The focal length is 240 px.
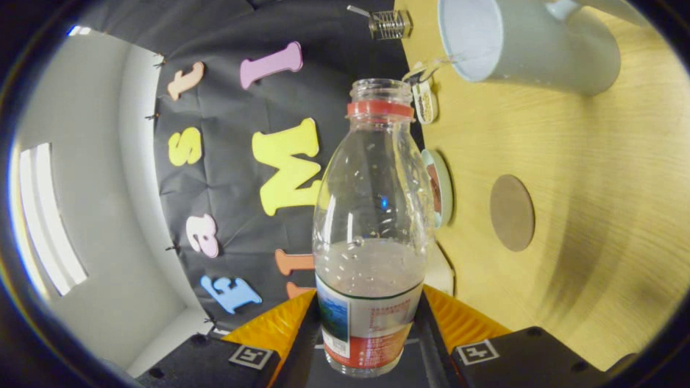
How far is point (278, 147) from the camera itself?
2.766 feet

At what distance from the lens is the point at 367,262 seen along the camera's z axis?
0.097 m

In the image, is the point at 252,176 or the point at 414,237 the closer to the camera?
the point at 414,237

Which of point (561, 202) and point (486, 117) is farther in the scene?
point (486, 117)

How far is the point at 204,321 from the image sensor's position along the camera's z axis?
47.74 inches

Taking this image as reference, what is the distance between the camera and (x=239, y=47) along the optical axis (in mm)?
817

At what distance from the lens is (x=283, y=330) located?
0.298 feet

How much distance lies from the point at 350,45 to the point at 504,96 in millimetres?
699

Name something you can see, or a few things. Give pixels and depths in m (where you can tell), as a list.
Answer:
- small keyring-like trinket (424,95)
- round brown coaster (513,212): 0.253 m
- white cup (535,32)
- wooden table (621,180)
- clear plastic bottle (368,216)

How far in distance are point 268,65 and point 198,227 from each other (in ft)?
2.997

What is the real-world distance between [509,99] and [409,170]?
22.5 centimetres

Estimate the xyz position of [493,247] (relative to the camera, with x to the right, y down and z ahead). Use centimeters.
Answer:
(23.6, 9.8, 32.4)

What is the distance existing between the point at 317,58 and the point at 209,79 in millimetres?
576

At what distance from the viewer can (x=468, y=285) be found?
46.1cm

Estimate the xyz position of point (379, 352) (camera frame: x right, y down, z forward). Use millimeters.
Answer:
(17, 103, 107)

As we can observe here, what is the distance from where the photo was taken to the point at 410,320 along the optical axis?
114 mm

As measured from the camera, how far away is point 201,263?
1.095m

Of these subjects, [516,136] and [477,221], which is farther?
[477,221]
